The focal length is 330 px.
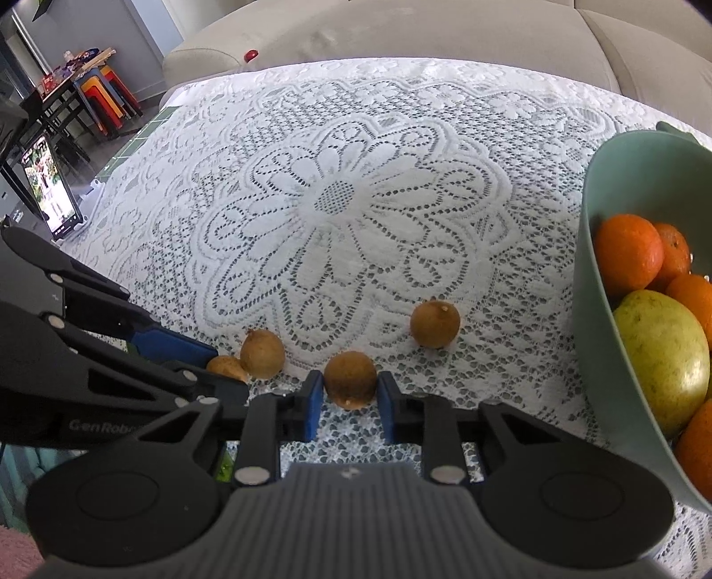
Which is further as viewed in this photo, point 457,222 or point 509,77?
point 509,77

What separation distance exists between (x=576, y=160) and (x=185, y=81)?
2.959 ft

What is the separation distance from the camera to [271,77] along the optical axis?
438 millimetres

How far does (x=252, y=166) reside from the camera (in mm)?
303

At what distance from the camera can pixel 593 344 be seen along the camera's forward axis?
0.097 m

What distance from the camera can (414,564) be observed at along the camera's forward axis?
0.113ft

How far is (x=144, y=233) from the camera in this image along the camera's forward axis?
0.999 ft

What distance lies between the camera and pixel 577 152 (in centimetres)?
21.9

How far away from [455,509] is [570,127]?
0.338 m

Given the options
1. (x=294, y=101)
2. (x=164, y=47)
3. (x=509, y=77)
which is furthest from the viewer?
(x=164, y=47)

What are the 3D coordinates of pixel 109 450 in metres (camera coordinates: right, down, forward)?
(-0.053, 0.033, 0.053)

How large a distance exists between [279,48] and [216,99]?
22.6cm

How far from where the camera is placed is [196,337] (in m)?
0.219

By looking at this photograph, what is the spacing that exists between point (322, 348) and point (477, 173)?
172 mm

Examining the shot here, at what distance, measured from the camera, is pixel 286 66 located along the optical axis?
1.485 feet

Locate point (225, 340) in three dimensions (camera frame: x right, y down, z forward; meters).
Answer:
(-0.084, 0.027, 0.211)

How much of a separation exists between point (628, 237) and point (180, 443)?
19.0 cm

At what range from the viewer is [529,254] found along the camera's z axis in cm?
18.9

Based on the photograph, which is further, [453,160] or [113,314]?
[453,160]

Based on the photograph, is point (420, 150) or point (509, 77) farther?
point (509, 77)

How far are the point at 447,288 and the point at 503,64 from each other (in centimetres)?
37.6

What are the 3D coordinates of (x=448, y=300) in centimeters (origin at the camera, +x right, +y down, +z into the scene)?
(5.6, 0.0, 18.7)

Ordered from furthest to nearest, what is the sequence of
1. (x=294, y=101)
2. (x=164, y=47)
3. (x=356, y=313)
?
(x=164, y=47)
(x=294, y=101)
(x=356, y=313)
